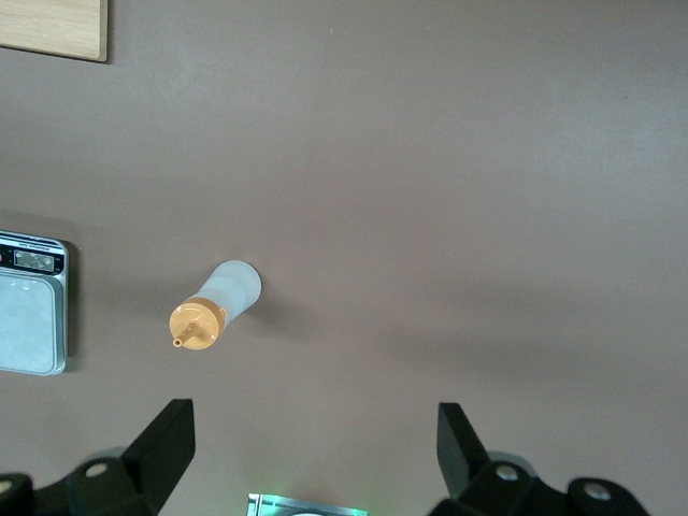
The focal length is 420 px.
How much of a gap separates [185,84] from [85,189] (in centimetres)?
20.1

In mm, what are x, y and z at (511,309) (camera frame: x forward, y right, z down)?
(584, 232, 69)

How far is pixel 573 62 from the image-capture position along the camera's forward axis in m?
0.51

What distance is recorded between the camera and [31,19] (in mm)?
515

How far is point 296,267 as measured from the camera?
57.9 cm

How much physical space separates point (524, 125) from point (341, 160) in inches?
9.36

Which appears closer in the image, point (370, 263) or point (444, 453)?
point (444, 453)

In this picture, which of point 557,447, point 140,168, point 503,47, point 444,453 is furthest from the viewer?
point 557,447

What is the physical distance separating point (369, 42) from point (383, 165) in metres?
0.15

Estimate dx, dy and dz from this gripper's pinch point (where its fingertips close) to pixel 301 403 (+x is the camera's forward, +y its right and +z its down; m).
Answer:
(0.465, -0.057, 0.158)

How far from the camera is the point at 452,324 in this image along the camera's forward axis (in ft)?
1.94

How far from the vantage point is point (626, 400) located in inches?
24.03

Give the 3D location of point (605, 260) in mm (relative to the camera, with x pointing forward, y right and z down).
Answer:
(564, 354, 1)

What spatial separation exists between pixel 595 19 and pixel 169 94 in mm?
535

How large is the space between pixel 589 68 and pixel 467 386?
454mm

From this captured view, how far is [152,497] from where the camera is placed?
0.386ft

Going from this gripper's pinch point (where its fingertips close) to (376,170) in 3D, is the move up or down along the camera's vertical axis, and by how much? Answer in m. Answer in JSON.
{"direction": "up", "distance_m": 0.177}

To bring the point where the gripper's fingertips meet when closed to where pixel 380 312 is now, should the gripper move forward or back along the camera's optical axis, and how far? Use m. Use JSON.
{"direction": "forward", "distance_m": 0.427}

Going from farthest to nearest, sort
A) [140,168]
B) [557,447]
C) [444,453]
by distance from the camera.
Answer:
[557,447], [140,168], [444,453]

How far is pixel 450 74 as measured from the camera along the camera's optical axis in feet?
1.70

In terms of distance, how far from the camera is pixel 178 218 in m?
0.57

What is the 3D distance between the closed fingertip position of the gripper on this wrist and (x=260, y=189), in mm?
434

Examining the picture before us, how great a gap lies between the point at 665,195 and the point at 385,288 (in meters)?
0.39

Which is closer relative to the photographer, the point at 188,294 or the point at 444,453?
the point at 444,453

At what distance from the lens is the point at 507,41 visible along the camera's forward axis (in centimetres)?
50.6

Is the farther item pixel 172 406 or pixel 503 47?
pixel 503 47

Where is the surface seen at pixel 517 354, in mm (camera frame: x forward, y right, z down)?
(599, 247, 137)
